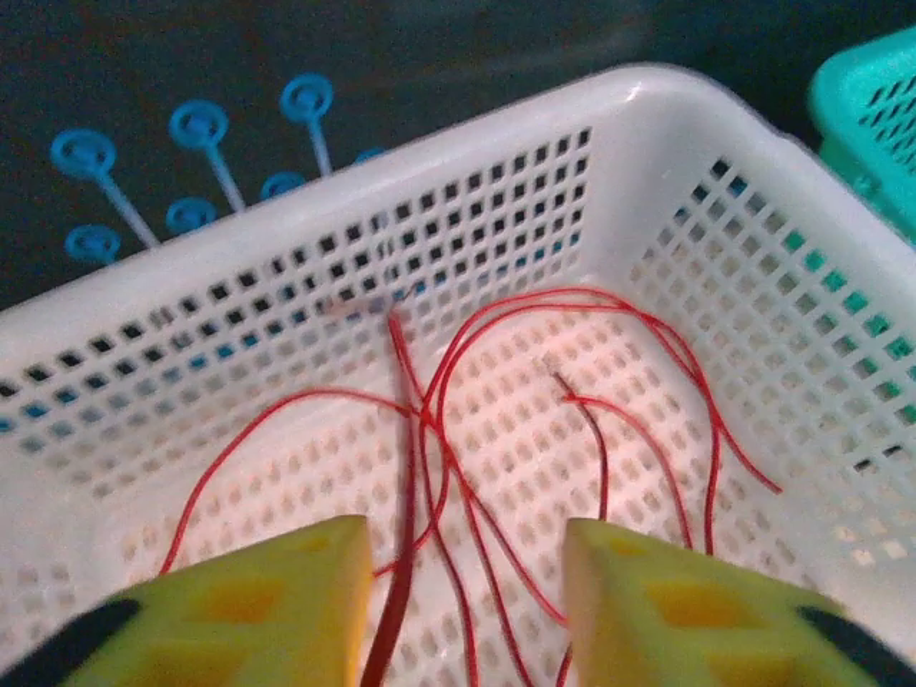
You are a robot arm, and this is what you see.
Prompt: Does the end effector need a leftward or rightward shift to align with the green basket located at (x=863, y=89)? Use a full sentence.
Response: Relative to my fingers, the green basket located at (x=863, y=89) is on my right.

Prompt: The gripper should point straight at the white basket located at (x=634, y=182). How far must it move in each in-plane direction? Use a full sentence.
Response: Lining up the fingers on the white basket located at (x=634, y=182) means moving them 7.4 centimeters right and 2.4 centimeters up.

Prompt: If the hand keeps moving straight where it points, how far until the fingertips are level with the green basket located at (x=863, y=89)? Use a full sentence.
Response: The forward offset of the green basket located at (x=863, y=89) from the gripper's fingertips along the gripper's pointing direction is 19.2 centimeters.

Prompt: How far in the gripper's pointing direction does the white basket located at (x=634, y=182) lie beyond the fingertips? Use a full sentence.
Response: Along the tool axis, the white basket located at (x=634, y=182) sits beyond the tool tip by 18.8 centimeters.

